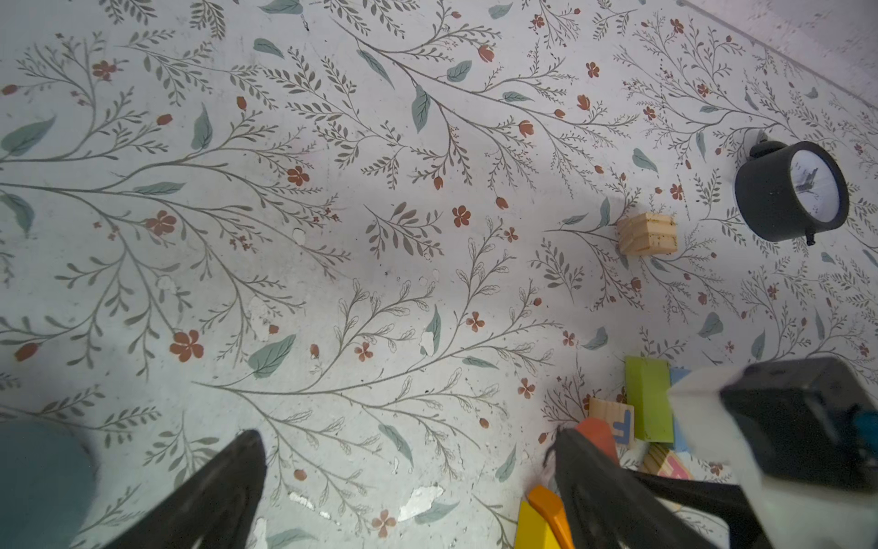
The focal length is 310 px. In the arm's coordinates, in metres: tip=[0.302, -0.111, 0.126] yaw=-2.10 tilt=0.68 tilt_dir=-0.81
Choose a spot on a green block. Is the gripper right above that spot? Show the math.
Green block: at (647, 374)
Where the gripper would land: (371, 385)
Offset right in the picture: about 0.222 m
Offset up in the picture: about 0.000 m
Picture right, in the arm's axes = (cos(yaw), sin(yaw)) = (cos(-2.10), sin(-2.10)) = (-0.505, -0.863)
Picture up, in the arm's axes = (-sin(yaw), cos(yaw)) = (0.863, -0.505)
Move = offset right * picture right + offset up * picture up = 0.222 * (-0.505, -0.863) + 0.000 * (0.863, -0.505) = (-0.112, -0.192) m
New position = tip + move = (0.302, -0.111) + (-0.112, -0.192) = (0.190, -0.303) m
Length of the move = sqrt((-0.112)^2 + (-0.192)^2) = 0.222 m
Lined up (within 0.02 m)? 0.222 >= 0.02, so no
